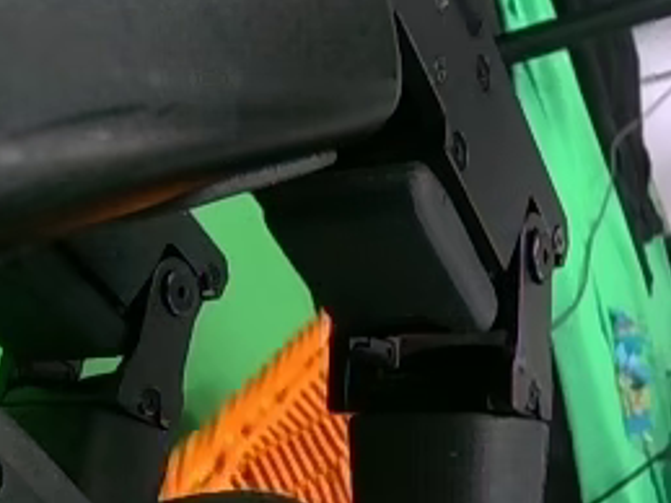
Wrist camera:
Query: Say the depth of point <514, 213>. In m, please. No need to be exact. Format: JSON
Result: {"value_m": 0.13}
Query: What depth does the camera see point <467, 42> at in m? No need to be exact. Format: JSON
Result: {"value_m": 0.12}
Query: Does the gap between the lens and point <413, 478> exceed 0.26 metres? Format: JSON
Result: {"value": false}
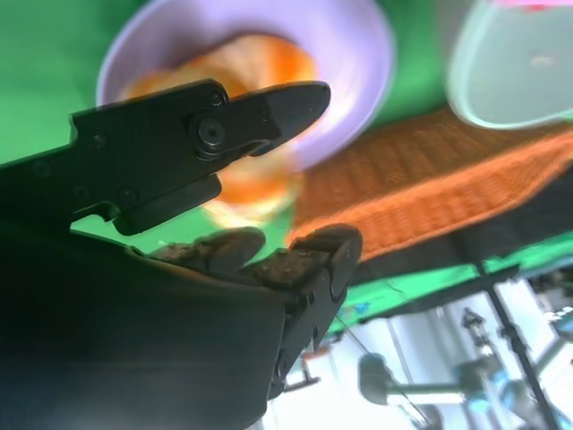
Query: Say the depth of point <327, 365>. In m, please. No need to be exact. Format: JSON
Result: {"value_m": 1.99}
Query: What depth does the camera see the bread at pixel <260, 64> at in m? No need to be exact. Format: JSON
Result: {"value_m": 0.20}
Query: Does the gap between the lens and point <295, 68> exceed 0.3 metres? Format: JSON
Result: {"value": false}
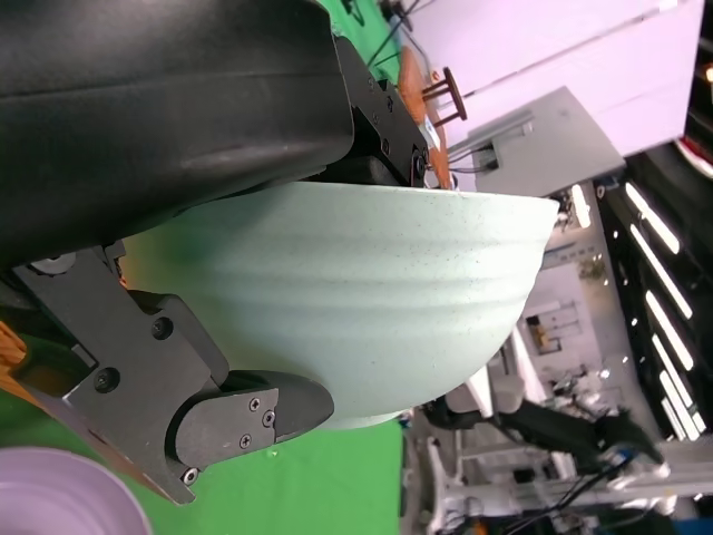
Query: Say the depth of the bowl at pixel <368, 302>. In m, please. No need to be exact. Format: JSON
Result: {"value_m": 0.13}
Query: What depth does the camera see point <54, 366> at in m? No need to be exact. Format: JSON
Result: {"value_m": 0.08}
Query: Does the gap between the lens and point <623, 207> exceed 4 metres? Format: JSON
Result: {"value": true}
